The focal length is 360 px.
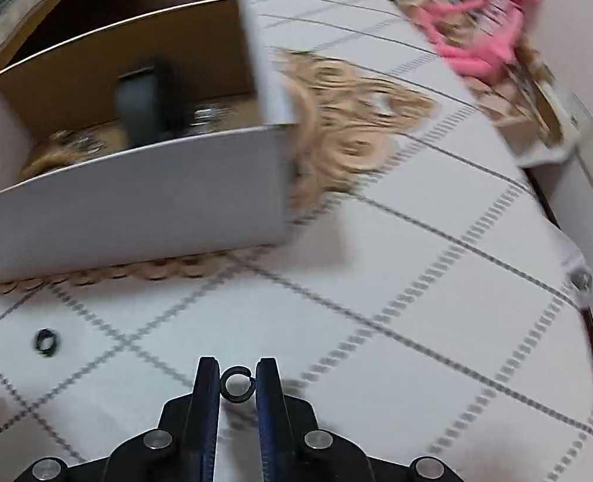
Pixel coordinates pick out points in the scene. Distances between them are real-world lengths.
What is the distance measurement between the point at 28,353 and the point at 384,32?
1.141 ft

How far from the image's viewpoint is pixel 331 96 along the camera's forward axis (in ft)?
0.734

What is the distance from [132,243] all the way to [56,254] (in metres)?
0.040

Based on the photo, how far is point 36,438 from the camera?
0.384ft

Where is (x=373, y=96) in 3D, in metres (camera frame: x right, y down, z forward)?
(0.053, -0.095, 0.224)

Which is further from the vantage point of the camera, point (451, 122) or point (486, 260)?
point (451, 122)

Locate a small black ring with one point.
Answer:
(237, 383)

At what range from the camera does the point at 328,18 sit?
11.29 inches

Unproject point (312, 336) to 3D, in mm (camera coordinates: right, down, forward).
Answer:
(7, 39, 146)

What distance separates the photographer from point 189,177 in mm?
120

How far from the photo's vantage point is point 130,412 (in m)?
0.128

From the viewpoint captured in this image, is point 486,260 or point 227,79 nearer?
point 486,260

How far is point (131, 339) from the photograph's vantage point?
14.5 cm

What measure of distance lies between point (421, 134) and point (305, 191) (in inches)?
3.38

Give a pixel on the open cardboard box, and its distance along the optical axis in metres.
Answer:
[133, 205], 0.126 metres

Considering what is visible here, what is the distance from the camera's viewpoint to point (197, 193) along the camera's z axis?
128mm

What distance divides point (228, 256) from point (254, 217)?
29 millimetres

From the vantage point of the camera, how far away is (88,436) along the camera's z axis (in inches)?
4.76

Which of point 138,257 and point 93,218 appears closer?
point 93,218
